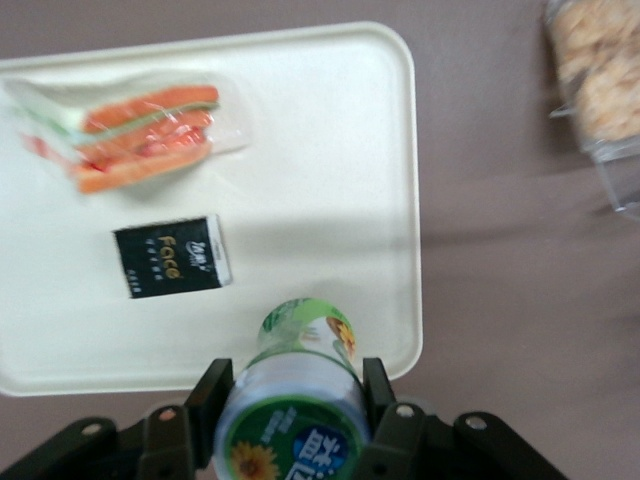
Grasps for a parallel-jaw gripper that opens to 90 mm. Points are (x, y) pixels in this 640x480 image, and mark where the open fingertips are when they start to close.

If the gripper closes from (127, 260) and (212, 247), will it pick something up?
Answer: No

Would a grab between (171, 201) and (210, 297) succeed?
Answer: Yes

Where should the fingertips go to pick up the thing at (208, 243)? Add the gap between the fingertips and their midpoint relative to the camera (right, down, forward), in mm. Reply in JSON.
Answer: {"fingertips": [[168, 204], [188, 298]], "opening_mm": 76, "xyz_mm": [-115, 10, 303]}

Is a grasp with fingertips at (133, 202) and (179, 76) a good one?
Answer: Yes

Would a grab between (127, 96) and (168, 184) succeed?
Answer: Yes

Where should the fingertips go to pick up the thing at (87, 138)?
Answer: [[126, 88], [174, 189]]

